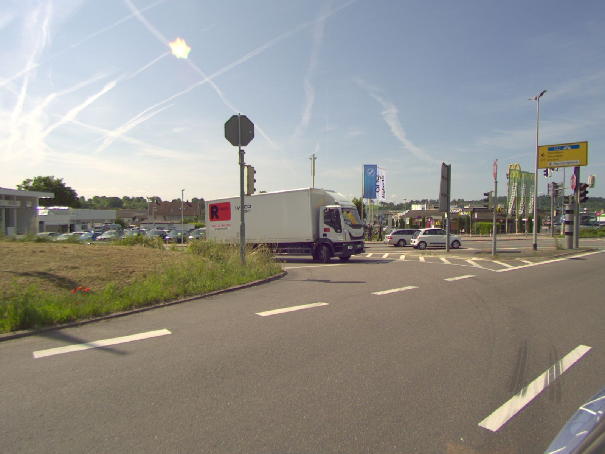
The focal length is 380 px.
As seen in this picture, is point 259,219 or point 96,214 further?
point 96,214

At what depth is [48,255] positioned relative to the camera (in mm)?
11867

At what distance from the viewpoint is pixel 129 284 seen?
7393mm

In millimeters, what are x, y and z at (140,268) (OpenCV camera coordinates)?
(-4355, 1066, 9971)

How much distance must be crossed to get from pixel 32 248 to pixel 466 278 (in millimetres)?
14544

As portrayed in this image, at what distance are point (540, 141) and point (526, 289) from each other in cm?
1709

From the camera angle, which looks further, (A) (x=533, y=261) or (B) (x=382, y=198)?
(B) (x=382, y=198)

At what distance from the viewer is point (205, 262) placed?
1178 cm

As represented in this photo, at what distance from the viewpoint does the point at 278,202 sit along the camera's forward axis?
19129mm

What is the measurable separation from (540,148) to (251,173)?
18826mm

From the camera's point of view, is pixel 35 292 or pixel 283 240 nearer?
pixel 35 292

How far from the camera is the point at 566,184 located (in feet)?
149

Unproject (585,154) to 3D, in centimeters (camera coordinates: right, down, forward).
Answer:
(1666, -414, 2268)

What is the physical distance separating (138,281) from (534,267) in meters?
12.6

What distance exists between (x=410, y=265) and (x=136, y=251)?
34.4 ft

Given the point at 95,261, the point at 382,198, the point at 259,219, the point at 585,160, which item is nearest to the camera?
the point at 95,261

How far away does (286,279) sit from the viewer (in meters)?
10.6

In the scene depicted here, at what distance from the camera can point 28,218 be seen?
55.3m

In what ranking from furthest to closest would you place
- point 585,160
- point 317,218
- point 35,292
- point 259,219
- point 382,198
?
point 382,198 → point 585,160 → point 259,219 → point 317,218 → point 35,292

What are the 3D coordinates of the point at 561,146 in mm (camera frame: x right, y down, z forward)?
(15752, -4687, 23318)

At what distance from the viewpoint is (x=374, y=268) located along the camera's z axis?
45.7 feet

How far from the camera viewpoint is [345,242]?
57.4ft

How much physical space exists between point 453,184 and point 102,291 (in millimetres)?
21212
